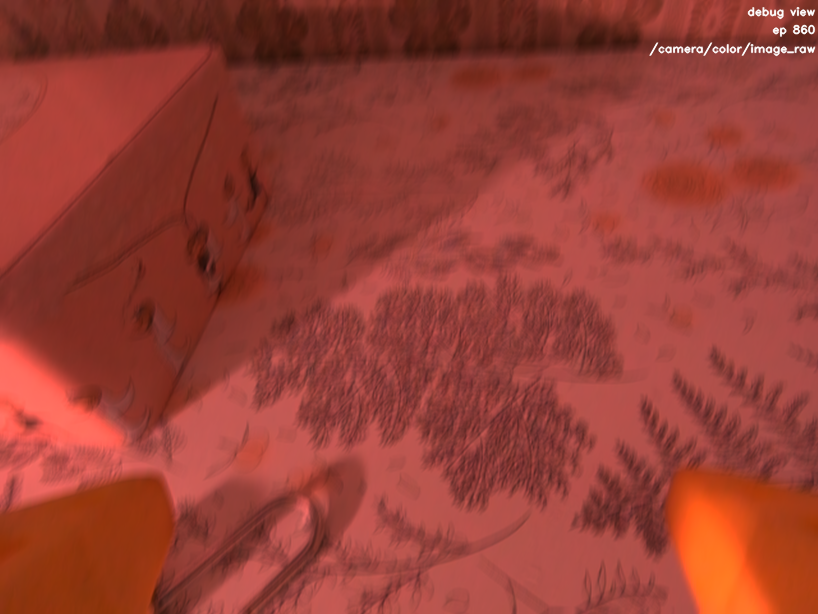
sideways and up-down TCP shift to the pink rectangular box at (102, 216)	left 4.3 inches; up 1.0 inches
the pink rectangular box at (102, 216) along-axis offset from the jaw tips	4.1 inches
